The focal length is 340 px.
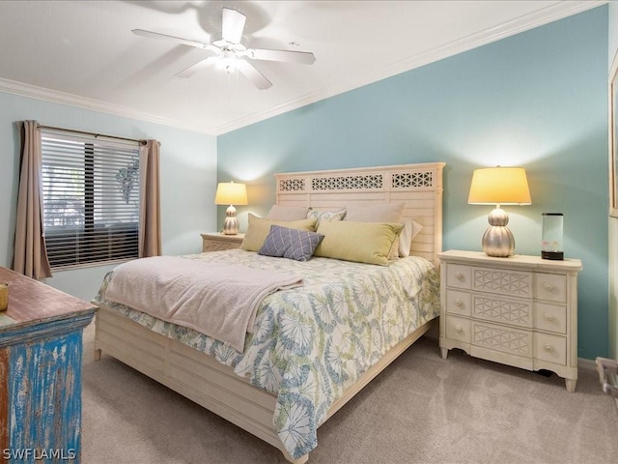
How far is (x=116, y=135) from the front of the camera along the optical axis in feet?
13.3

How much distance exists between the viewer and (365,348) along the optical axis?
1.95 metres

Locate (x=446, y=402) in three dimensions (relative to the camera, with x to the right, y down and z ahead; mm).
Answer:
(840, 1040, 2047)

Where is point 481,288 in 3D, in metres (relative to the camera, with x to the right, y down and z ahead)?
(1.28, 0.42, 2.48)

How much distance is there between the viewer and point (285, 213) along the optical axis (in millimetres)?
3717

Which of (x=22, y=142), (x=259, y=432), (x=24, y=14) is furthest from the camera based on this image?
(x=22, y=142)

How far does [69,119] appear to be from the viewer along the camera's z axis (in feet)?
12.1

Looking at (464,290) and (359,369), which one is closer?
(359,369)

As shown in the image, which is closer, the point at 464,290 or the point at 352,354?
the point at 352,354

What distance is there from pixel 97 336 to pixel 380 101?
3.32 m

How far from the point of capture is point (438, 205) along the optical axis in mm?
3037

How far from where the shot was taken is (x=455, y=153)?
303 cm

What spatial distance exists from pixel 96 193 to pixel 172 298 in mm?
2760

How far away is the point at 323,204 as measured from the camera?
3799 mm

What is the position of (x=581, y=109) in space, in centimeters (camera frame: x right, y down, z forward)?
(200, -89, 245)

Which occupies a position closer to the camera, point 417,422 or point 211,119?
point 417,422

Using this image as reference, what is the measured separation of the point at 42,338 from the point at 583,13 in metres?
3.61

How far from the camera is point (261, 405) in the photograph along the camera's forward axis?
5.17ft

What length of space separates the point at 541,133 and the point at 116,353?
11.8 feet

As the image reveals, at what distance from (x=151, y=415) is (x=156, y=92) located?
3245 mm

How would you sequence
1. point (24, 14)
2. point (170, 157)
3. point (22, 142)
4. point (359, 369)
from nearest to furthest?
point (359, 369) < point (24, 14) < point (22, 142) < point (170, 157)

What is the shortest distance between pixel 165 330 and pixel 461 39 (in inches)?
126

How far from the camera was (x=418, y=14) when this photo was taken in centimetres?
249
